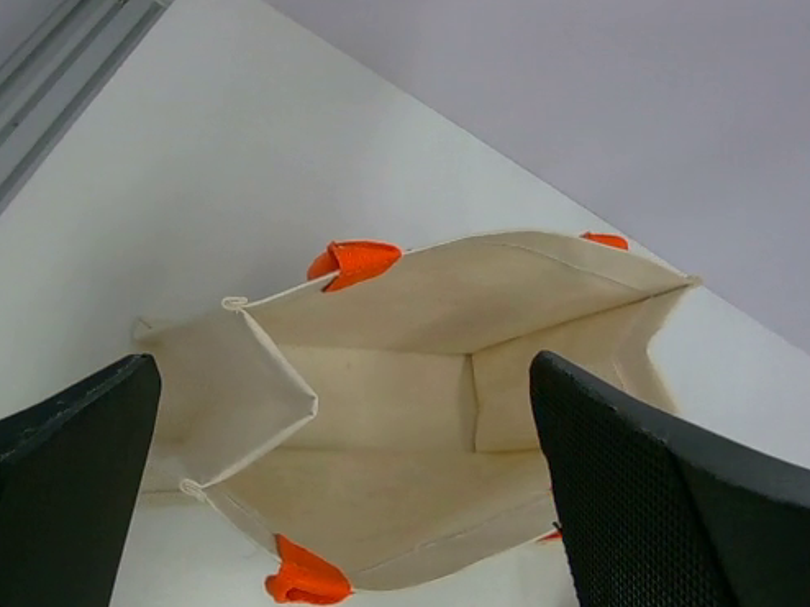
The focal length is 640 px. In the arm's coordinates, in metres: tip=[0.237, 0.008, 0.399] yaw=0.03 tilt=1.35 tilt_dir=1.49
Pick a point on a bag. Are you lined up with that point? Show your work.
Bag: at (346, 412)
Going straight down, the gripper lands at: (189, 480)
Error right in the image ≈ 0.173 m
Error up in the image ≈ 0.102 m
Image right, in the arm's axes = (cos(yaw), sin(yaw)) = (cos(0.03), sin(0.03)) = (1.000, 0.030)
Image up, in the arm's axes = (-sin(yaw), cos(yaw)) = (-0.030, 1.000)
Move = error right * image right + error up * image up = 0.173 * (1.000, 0.030) + 0.102 * (-0.030, 1.000) = (0.170, 0.107) m
Target = tip + move = (0.237, 0.008) + (0.170, 0.107) = (0.407, 0.115) m
Length of the move = sqrt(0.170^2 + 0.107^2) = 0.201 m
Lined up (within 0.02 m)? 0.201 >= 0.02, so no
